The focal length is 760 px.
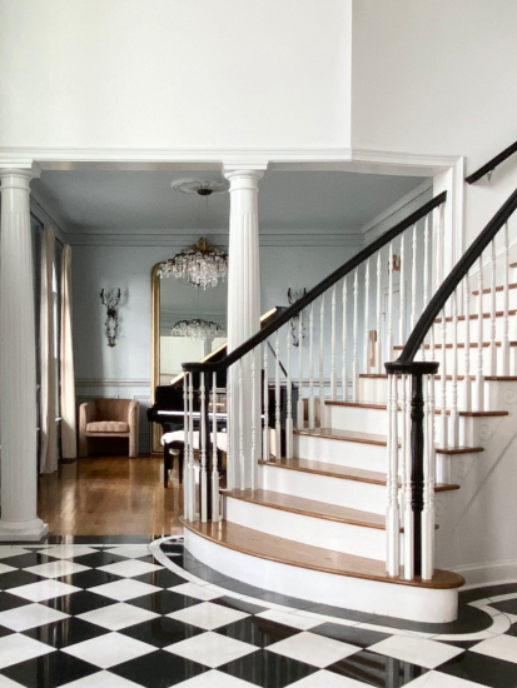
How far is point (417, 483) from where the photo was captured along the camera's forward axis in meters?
3.65

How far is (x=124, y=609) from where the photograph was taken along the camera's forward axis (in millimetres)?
3722

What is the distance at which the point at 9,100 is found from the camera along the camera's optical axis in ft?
17.2

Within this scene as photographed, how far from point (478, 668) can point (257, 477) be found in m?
2.25

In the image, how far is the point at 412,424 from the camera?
144 inches

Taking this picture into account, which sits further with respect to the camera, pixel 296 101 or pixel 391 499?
pixel 296 101

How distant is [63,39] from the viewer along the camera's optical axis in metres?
5.28

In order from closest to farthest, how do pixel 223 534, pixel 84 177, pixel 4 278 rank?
1. pixel 223 534
2. pixel 4 278
3. pixel 84 177

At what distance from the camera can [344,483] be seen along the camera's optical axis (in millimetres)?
4452

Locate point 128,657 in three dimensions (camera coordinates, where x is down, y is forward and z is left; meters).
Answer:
(1.32, 3.10, 0.55)

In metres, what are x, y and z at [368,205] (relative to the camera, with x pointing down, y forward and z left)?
(-1.75, 9.98, -1.38)

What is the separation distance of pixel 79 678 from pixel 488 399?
264 cm

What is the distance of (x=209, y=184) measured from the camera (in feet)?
28.2

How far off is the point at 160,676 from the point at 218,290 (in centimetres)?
875

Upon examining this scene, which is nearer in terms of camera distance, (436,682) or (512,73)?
(436,682)

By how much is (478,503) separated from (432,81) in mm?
2998

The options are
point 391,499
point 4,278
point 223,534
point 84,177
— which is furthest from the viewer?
point 84,177

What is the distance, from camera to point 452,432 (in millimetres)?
4169

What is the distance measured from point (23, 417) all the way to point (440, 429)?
2915mm

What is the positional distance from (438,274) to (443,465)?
6.77 feet

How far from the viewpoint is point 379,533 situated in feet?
13.0

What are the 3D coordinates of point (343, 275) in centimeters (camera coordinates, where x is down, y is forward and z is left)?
(-49, 573, -62)
